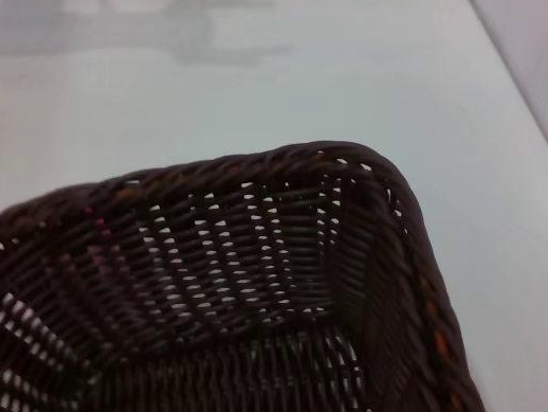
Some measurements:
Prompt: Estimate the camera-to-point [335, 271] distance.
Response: In camera coordinates, point [335, 271] has a depth of 36.2 cm.

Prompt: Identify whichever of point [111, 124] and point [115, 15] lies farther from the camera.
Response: Of the pair point [111, 124] and point [115, 15], the one farther out is point [115, 15].

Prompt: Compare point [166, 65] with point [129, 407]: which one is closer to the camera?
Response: In the comparison between point [166, 65] and point [129, 407], the closer to the camera is point [129, 407].

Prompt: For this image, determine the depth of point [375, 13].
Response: Along the camera's viewing axis, point [375, 13] is 61.7 cm out.

